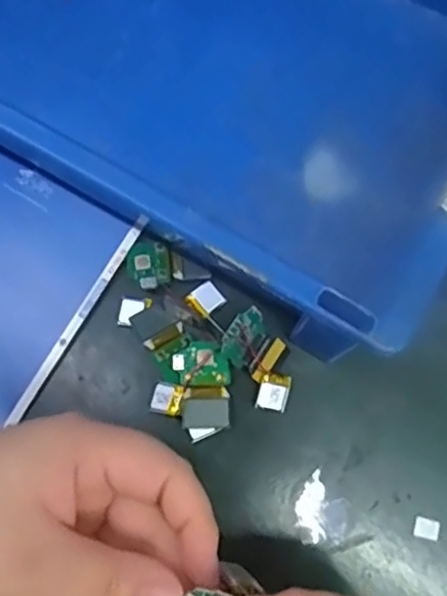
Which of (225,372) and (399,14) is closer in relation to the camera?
(225,372)

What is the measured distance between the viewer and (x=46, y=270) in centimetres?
31.3

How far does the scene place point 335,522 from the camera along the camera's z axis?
0.956ft

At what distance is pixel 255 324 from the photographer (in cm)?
28.7

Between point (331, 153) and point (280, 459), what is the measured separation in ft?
0.483

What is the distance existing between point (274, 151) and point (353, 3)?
100 millimetres

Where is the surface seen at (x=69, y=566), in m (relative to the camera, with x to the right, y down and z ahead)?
(-0.050, 0.087, 0.211)

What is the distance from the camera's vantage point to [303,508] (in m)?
0.292

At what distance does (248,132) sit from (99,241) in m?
0.091

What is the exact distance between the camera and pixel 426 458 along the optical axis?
0.297m

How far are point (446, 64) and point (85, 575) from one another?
0.288 m

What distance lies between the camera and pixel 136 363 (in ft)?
0.998

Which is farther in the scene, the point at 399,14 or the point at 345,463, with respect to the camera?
the point at 399,14

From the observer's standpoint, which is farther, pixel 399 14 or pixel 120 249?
pixel 399 14

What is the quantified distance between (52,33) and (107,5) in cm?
3.5

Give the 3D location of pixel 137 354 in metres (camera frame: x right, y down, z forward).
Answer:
(-0.041, 0.027, 0.305)

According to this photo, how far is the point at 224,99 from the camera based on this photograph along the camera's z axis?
321mm

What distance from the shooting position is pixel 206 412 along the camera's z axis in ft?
0.967

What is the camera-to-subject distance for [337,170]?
313 millimetres

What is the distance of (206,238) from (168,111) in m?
0.100

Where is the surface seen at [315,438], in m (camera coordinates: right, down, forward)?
(0.041, 0.064, 0.299)
